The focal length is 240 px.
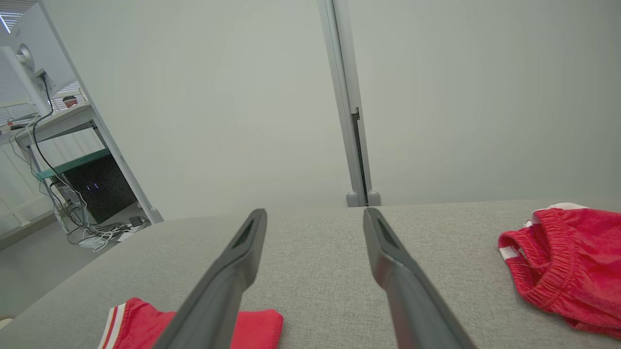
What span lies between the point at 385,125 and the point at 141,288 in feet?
2.15

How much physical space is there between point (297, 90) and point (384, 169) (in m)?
0.34

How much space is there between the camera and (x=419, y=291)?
0.07m

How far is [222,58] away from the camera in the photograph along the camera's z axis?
69.9 cm

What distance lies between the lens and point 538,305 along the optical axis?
0.20m

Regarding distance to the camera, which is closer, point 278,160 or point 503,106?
point 503,106

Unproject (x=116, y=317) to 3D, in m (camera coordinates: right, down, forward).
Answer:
(-0.236, 0.151, 0.282)

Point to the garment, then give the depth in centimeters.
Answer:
[253, 327], 24.1 centimeters

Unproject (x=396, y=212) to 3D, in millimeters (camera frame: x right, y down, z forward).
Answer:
(147, 32, 407)

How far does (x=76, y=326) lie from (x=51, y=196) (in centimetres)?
173.9

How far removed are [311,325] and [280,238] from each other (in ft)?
0.60

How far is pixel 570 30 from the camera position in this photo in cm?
46.0

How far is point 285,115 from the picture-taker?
73.1cm

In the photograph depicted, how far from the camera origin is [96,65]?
2.627 feet

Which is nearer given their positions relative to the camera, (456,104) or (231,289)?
(231,289)

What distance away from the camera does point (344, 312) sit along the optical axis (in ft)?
0.81

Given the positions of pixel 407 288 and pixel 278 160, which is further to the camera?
pixel 278 160

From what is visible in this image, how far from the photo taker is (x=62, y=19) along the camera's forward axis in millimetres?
732
